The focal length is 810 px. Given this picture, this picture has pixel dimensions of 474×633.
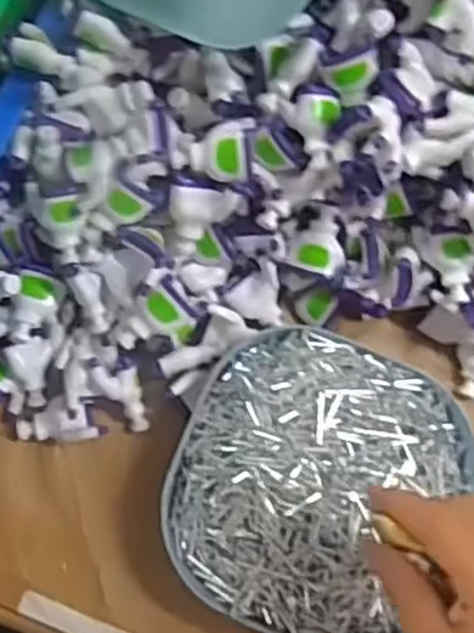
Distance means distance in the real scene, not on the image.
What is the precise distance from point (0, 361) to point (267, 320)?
144 millimetres

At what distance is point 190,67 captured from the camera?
39.9 cm

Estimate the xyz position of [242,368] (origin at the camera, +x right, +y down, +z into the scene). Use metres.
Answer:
(0.002, 0.026, 0.412)

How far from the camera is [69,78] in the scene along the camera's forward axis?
37.4cm

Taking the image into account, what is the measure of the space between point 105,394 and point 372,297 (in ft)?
0.479

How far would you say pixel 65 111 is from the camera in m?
0.384

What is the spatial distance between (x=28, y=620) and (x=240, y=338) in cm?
17.5

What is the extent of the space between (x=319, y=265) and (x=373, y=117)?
8.5 centimetres

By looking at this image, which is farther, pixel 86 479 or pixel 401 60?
pixel 86 479

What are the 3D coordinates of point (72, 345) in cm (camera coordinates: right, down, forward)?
(-8.6, 1.5, 41.5)

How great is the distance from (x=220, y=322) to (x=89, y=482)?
0.107m

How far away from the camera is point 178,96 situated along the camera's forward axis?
1.267 ft

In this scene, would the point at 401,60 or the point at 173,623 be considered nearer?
the point at 401,60

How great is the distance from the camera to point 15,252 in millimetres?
394

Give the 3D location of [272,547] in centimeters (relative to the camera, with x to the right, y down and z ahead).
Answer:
(1.6, 10.9, 39.5)

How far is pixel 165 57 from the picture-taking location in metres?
0.396

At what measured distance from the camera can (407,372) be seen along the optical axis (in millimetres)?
423

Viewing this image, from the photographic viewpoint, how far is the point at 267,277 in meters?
0.430

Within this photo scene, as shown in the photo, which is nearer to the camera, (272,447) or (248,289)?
(272,447)

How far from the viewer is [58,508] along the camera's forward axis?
41.2cm

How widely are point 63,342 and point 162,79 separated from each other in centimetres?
14.5
